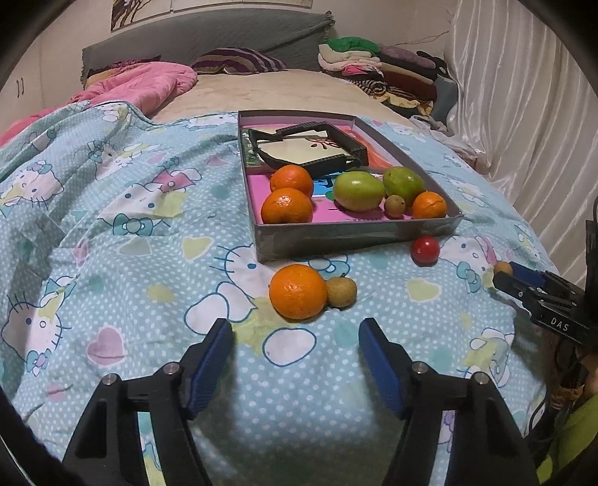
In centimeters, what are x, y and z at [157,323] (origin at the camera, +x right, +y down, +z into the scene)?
(-8.3, 3.7, 11.5)

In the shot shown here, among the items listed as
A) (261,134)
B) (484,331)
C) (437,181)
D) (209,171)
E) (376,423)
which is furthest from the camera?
(437,181)

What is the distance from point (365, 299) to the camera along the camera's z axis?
0.539 feet

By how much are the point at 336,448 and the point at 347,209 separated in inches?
8.02

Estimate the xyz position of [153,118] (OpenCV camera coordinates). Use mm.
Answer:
(-361, -361, 410)

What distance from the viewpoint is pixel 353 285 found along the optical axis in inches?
6.21

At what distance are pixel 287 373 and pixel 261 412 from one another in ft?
0.090

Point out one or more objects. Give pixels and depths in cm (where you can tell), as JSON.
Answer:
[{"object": "red fruit", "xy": [425, 249], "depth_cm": 18.7}, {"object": "grey tray", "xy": [355, 234], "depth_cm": 17.9}, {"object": "round brown fruit", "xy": [502, 267]}, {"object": "orange", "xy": [298, 292], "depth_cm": 13.9}, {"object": "black-framed plate", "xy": [307, 150], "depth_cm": 28.1}, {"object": "small tan fruit", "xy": [341, 292], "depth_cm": 15.3}]

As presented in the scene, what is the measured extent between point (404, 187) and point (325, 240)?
0.395 feet

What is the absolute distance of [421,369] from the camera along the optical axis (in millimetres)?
71

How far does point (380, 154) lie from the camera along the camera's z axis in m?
0.310

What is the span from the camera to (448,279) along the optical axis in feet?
0.591

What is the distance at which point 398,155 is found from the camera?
0.297m

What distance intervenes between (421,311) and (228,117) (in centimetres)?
45.0

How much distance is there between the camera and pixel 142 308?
0.392 ft

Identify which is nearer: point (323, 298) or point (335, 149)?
point (323, 298)

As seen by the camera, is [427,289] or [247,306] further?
[427,289]

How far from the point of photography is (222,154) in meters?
0.266
